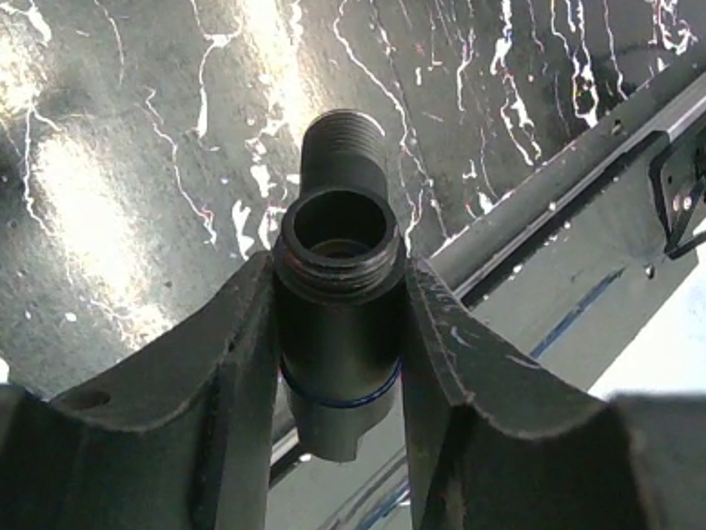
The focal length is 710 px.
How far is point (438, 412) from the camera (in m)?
0.08
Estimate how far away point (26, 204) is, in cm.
24.7
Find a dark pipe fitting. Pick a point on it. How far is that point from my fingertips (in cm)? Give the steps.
Where the fingertips would meet: pixel (338, 267), depth ≈ 14.9 cm
Dark pipe fitting: pixel (318, 318), depth ≈ 12.3 cm
Forward = object depth - fingertip depth = 12.3 - 14.9 = -2.6 cm
Right of the fingertips ≈ -0.3 cm
Down from the fingertips ≈ 0.6 cm
Total distance = √(forward² + right² + down²) = √((-2.6)² + (-0.3)² + 0.6²) = 2.7 cm
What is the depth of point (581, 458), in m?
0.04
